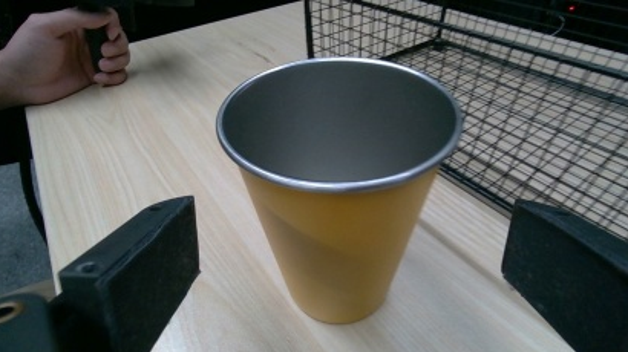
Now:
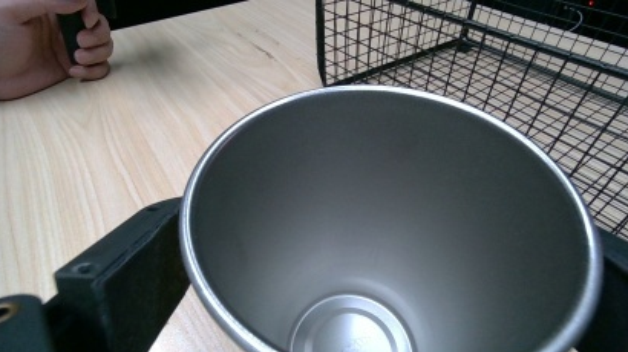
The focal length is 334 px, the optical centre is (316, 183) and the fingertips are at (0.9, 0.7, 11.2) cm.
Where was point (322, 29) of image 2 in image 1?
[311, 33]
